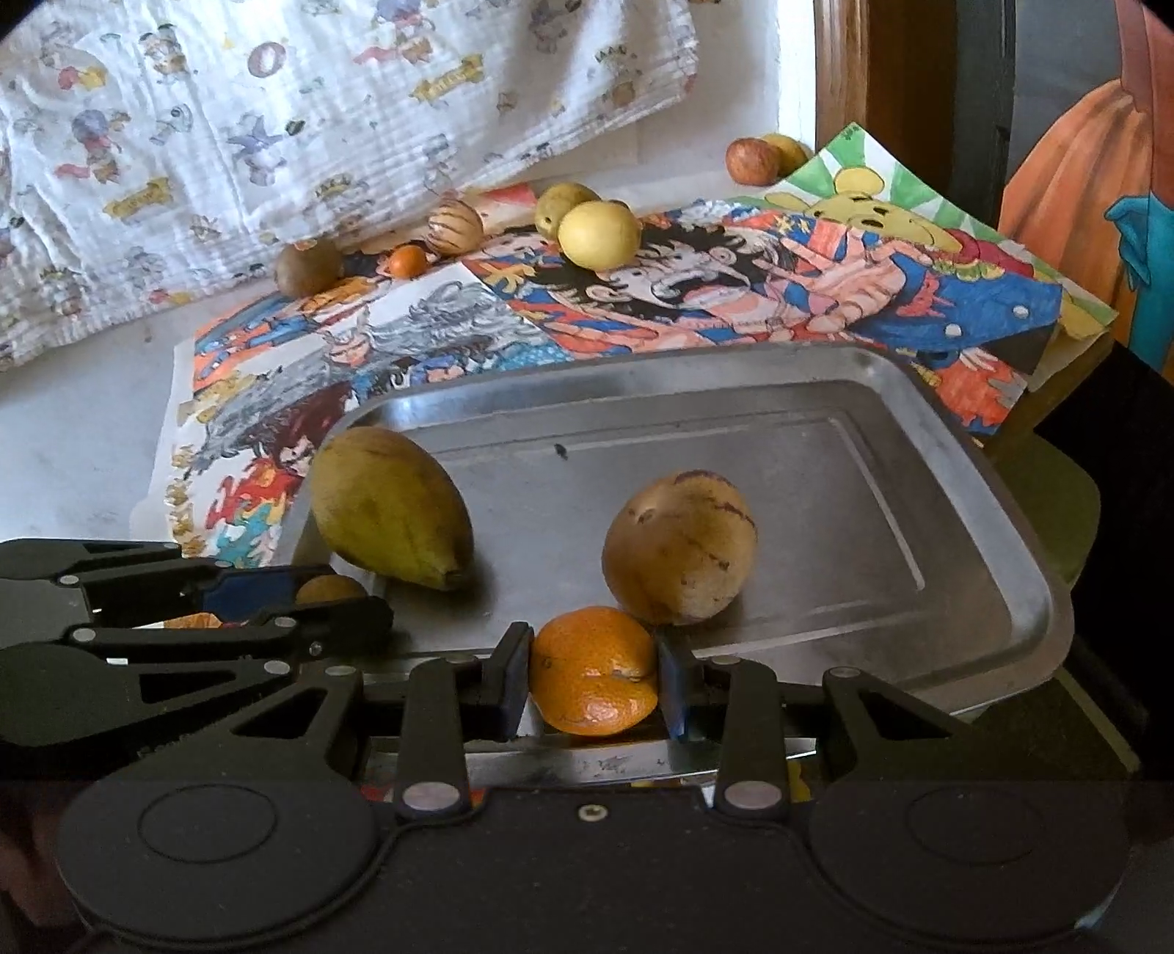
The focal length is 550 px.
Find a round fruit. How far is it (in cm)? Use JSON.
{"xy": [679, 547], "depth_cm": 15.1}
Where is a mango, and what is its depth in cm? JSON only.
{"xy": [389, 507], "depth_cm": 17.8}
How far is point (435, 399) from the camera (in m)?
0.276
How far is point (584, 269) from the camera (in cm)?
39.5
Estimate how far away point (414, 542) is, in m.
0.181
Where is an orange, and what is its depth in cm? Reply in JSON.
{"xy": [588, 654], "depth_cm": 12.5}
